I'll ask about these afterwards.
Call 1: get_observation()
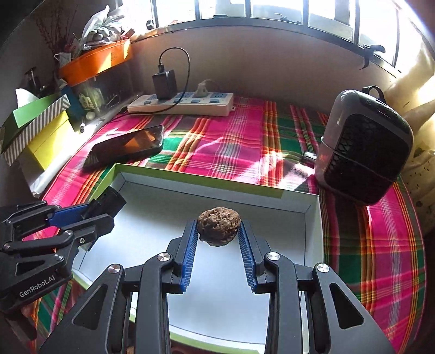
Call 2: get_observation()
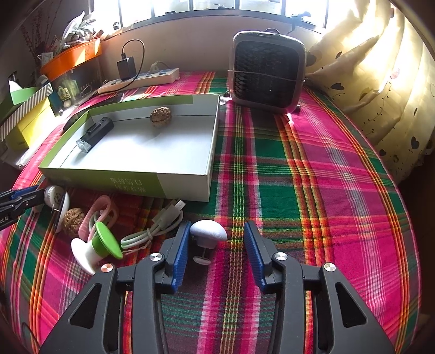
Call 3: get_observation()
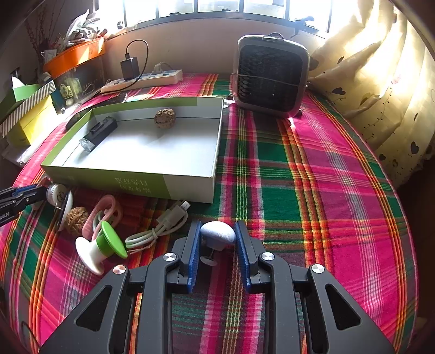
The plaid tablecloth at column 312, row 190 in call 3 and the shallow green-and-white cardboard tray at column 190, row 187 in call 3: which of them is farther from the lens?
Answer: The plaid tablecloth.
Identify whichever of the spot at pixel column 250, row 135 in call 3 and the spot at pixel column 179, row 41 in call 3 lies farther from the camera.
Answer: The spot at pixel column 179, row 41 in call 3.
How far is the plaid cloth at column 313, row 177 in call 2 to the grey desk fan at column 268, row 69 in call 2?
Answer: 160 mm.
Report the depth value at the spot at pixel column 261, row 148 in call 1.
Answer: 244 mm.
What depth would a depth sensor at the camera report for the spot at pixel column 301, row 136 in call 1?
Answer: 270 mm.
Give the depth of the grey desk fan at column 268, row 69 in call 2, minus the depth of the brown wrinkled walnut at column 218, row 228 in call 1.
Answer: 88 mm.
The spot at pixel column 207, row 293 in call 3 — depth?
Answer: 99 mm.
